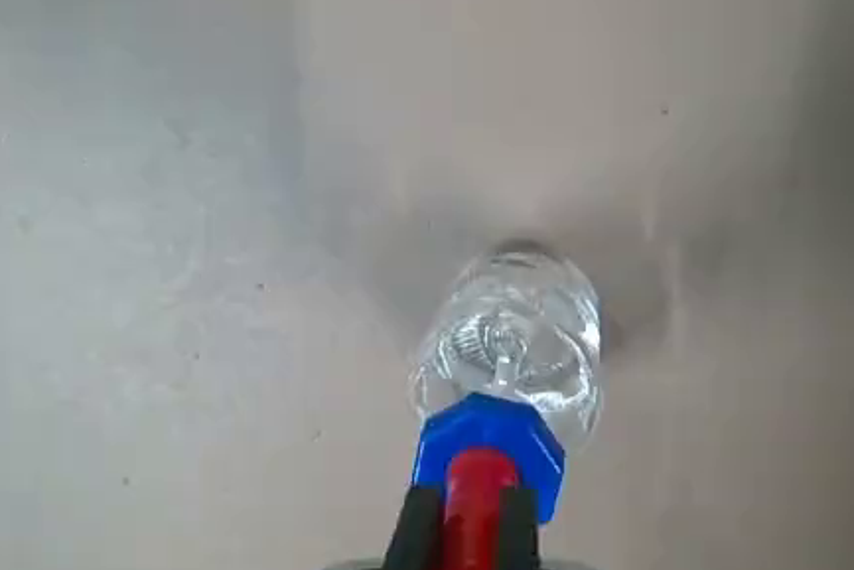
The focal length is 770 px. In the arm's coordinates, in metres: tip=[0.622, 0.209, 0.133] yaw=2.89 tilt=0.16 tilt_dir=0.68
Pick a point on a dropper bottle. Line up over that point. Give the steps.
Dropper bottle: pixel (505, 354)
Going straight down, the gripper lands at: (475, 523)
Gap right in the image ≈ -0.001 m
Gap up in the image ≈ 0.013 m
Image right, in the arm's axes = (cos(yaw), sin(yaw)) = (cos(2.89), sin(2.89)) = (-0.969, 0.249)
Image up, in the arm's axes = (-sin(yaw), cos(yaw)) = (-0.249, -0.969)
Move = gap right × image right + gap up × image up = -0.001 × (-0.969, 0.249) + 0.013 × (-0.249, -0.969) = (-0.002, -0.013) m
Goal = tip + move = (0.622, 0.209) + (-0.002, -0.013) = (0.620, 0.196) m
Length of the move = √((-0.002)² + (-0.013)²) = 0.013 m
Already lined up (within 0.02 m)? 0.013 < 0.02, so yes
